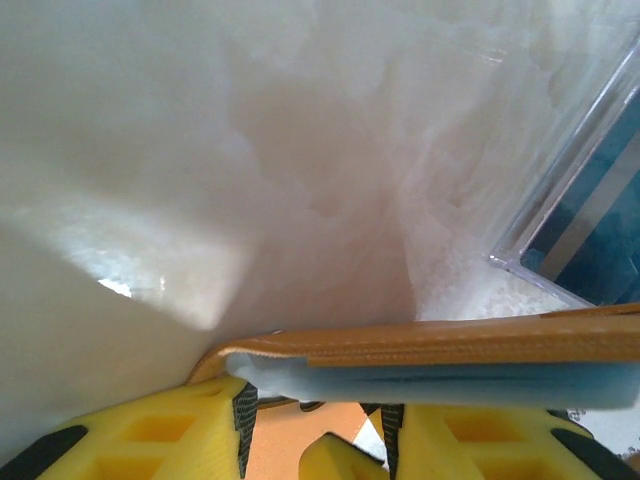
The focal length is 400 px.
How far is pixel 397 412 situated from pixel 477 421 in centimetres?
1.7

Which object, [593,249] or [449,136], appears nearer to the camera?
[449,136]

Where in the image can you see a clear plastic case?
(589,201)

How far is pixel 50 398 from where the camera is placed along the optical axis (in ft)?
0.199

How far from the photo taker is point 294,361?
78 millimetres

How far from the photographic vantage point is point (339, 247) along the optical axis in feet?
0.295

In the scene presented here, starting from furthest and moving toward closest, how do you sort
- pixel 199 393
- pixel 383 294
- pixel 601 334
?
pixel 383 294, pixel 199 393, pixel 601 334

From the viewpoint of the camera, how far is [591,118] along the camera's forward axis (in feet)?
0.498

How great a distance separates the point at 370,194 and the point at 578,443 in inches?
2.23

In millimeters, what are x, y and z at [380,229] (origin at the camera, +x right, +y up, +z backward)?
(17, 3, -97)

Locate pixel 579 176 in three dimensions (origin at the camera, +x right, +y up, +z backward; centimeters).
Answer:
(11.0, 2.8, -16.1)

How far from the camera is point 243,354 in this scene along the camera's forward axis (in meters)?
0.082

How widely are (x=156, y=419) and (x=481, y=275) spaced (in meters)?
0.154

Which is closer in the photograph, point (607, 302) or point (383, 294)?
point (383, 294)

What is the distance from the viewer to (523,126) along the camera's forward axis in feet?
0.389

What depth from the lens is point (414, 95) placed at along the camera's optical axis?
77 millimetres

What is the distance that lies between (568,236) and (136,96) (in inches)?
6.88

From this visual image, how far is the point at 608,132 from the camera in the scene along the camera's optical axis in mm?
155
